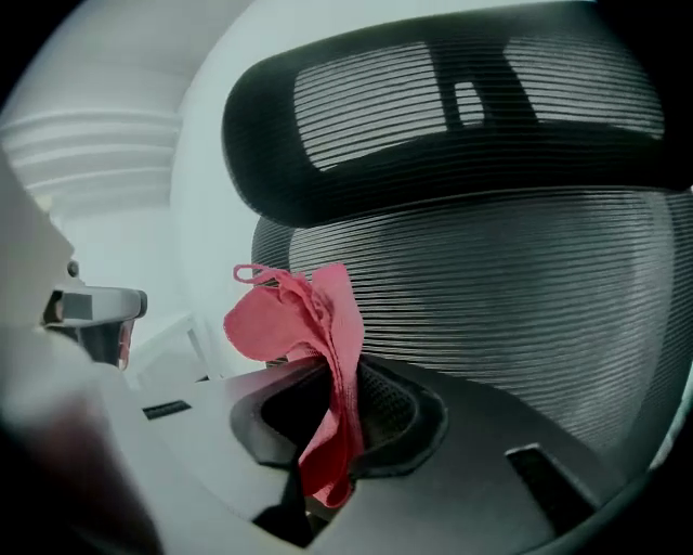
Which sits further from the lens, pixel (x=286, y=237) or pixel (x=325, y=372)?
I'd go with pixel (x=286, y=237).
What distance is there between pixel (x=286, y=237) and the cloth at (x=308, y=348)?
I'd say 13.1 cm.
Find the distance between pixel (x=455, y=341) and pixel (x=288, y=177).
They're about 14.7 cm apart.
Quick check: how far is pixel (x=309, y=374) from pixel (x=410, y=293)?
Approximately 8.2 cm.
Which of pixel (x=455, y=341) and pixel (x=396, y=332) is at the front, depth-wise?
That would be pixel (x=455, y=341).
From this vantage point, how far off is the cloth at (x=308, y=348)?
9.6 cm or so.
